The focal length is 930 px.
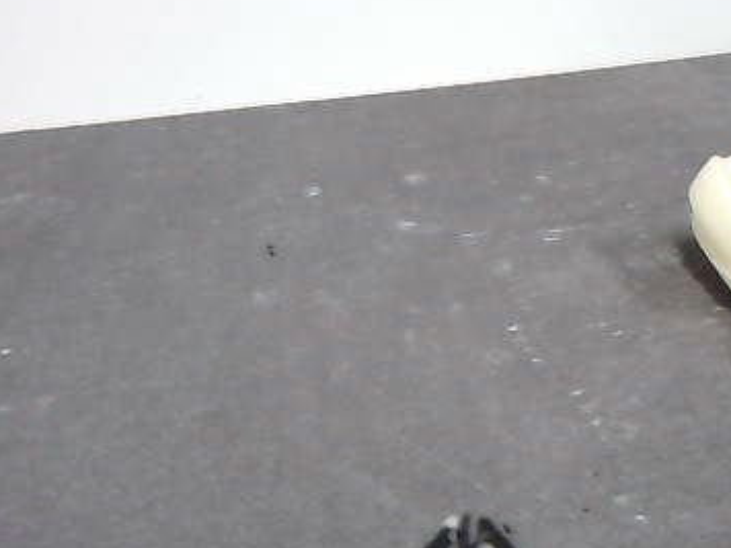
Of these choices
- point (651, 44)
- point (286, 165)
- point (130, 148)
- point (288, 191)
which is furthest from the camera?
point (651, 44)

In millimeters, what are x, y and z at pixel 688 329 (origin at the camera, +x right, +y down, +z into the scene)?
(144, 24, 405)

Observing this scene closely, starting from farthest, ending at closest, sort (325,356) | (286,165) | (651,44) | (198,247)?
(651,44), (286,165), (198,247), (325,356)

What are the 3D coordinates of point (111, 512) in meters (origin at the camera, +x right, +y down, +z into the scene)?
(-0.089, 0.085, 0.336)

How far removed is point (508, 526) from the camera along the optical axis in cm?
30.4

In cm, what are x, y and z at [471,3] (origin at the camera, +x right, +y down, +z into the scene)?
(8.4, -21.1, 74.9)

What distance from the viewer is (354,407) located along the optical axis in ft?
1.242

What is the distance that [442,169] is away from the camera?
61.9 cm

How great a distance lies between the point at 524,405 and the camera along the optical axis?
0.367 meters

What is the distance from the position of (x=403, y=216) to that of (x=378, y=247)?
4.3 centimetres

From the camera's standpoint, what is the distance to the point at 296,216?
0.567m

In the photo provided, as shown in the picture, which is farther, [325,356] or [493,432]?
[325,356]

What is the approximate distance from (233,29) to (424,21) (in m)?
0.146

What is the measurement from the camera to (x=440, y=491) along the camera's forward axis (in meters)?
0.324

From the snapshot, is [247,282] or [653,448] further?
[247,282]

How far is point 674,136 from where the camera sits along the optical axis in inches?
24.96

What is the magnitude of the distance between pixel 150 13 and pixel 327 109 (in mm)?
142

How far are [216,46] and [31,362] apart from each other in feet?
1.218

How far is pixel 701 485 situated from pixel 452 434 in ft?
0.312

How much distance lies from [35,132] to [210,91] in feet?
0.445

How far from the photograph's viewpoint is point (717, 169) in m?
0.424

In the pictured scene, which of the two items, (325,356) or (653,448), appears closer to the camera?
(653,448)

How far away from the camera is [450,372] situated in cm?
39.4
